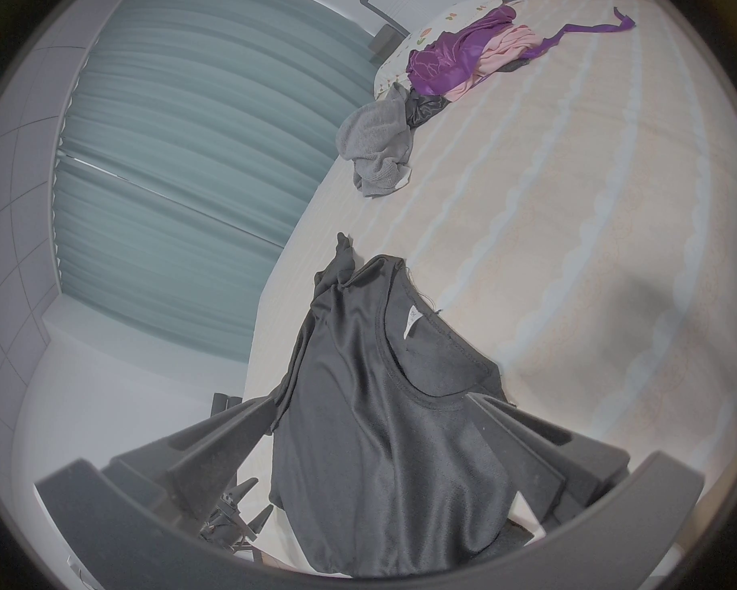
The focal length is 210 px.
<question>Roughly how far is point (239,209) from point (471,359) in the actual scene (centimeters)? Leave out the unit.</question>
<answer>169.1</answer>
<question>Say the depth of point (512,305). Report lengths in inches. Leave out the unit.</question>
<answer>5.4</answer>
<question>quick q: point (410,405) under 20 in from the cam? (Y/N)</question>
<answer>Y.</answer>
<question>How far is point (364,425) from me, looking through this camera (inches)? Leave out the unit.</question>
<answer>7.8</answer>
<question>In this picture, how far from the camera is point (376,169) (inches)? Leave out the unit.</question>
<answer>12.3</answer>
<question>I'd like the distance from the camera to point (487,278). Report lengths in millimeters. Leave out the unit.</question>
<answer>161</answer>
